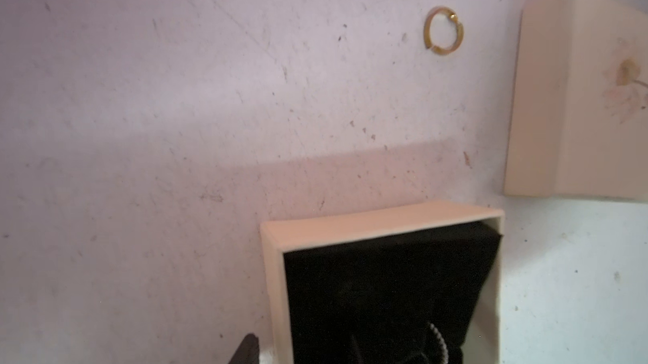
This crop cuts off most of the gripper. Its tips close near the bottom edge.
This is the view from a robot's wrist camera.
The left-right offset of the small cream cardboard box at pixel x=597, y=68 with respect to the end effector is 5 in to the right.
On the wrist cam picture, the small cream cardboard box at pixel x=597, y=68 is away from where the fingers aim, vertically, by 3 in up.
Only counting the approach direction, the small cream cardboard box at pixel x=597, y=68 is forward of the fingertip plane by 3 in.
